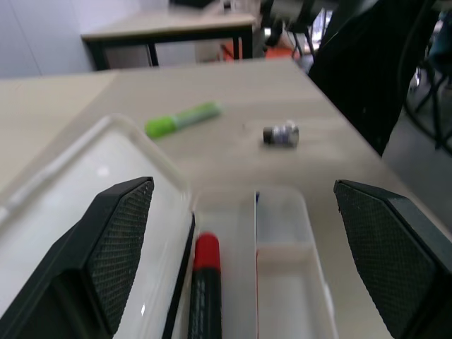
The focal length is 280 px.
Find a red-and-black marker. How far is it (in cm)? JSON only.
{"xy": [205, 321], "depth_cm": 14.5}
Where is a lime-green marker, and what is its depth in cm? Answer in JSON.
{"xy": [157, 127], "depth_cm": 35.2}
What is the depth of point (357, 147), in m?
0.309
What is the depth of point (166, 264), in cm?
17.5
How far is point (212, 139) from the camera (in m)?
0.353
